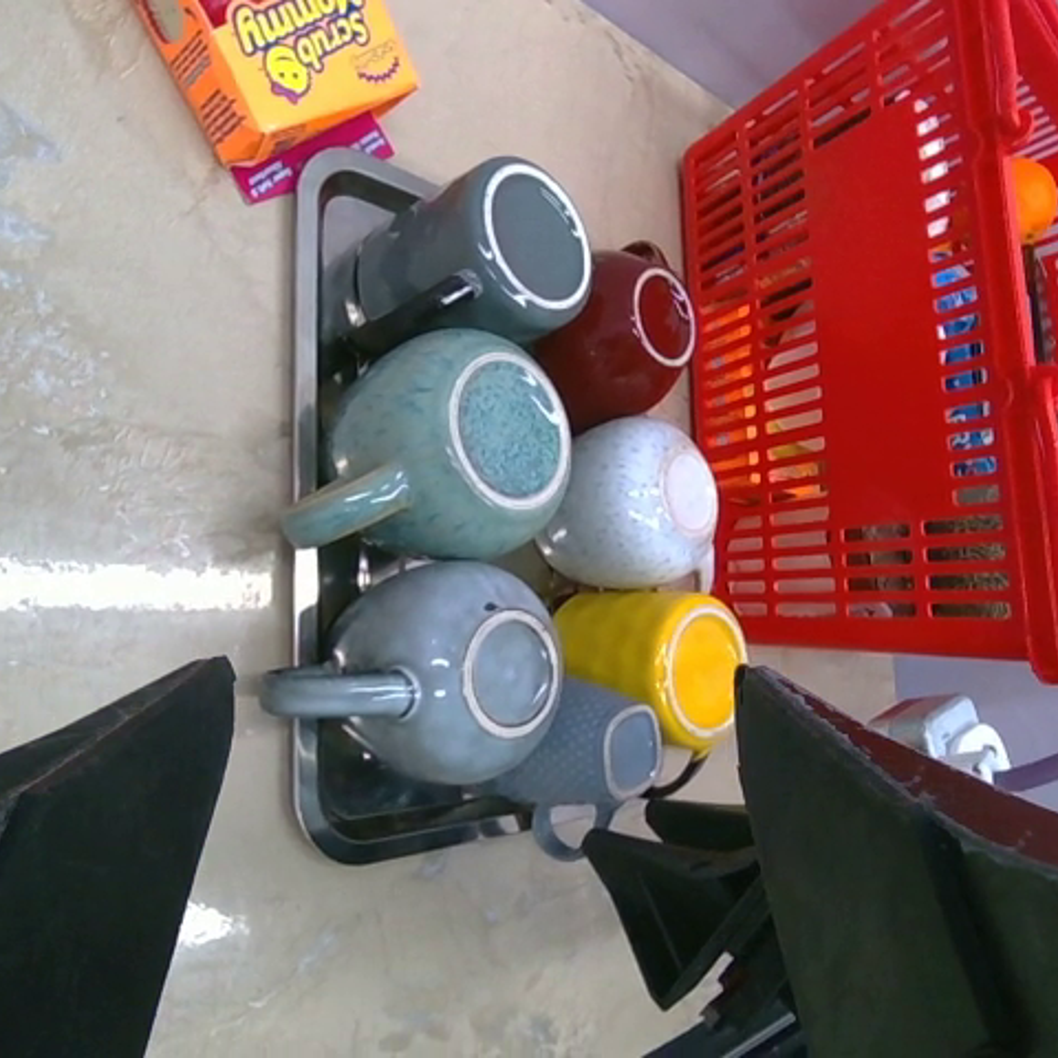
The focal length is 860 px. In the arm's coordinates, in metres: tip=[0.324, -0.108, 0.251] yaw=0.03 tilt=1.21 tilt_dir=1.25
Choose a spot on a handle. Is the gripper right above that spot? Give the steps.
Handle: at (344, 508)
Where the gripper would land: (68, 708)
Offset right in the image ≈ 0.077 m
Offset up in the image ≈ 0.080 m
Image right, in the arm's axes = (cos(yaw), sin(yaw)) = (cos(0.03), sin(0.03)) = (1.000, 0.030)
Image up, in the arm's axes = (-sin(yaw), cos(yaw)) = (-0.030, 1.000)
Move = offset right · image right + offset up · image up = 0.077 · (1.000, 0.030) + 0.080 · (-0.030, 1.000) = (0.075, 0.082) m
New position = tip + move = (0.324, -0.108) + (0.075, 0.082) = (0.399, -0.026) m
Length of the move = √(0.075² + 0.082²) = 0.111 m
Lined up (within 0.02 m)? 0.111 ≥ 0.02, so no
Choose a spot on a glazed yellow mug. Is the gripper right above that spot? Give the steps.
Glazed yellow mug: at (668, 649)
Where the gripper would land: (68, 708)
Offset right in the image ≈ 0.252 m
Offset up in the image ≈ 0.033 m
Image right, in the arm's axes = (cos(yaw), sin(yaw)) = (cos(0.03), sin(0.03)) = (1.000, 0.030)
Image up, in the arm's axes = (-sin(yaw), cos(yaw)) = (-0.030, 1.000)
Move = offset right · image right + offset up · image up = 0.252 · (1.000, 0.030) + 0.033 · (-0.030, 1.000) = (0.251, 0.041) m
New position = tip + move = (0.324, -0.108) + (0.251, 0.041) = (0.575, -0.067) m
Length of the move = √(0.251² + 0.041²) = 0.254 m
Lined up (within 0.02 m)? 0.254 ≥ 0.02, so no
